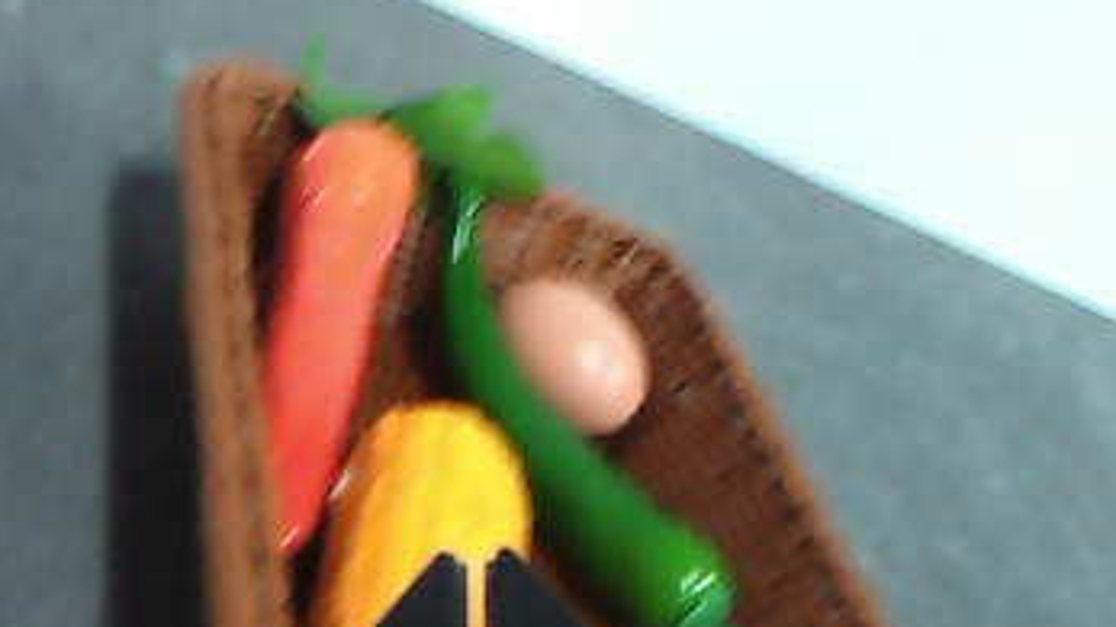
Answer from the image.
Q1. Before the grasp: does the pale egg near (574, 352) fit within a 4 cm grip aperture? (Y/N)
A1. N

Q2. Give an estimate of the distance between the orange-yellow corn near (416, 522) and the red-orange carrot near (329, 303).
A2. 8.9 cm

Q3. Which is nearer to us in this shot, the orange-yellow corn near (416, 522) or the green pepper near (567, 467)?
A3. the orange-yellow corn

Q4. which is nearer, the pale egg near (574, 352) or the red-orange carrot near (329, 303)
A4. the red-orange carrot

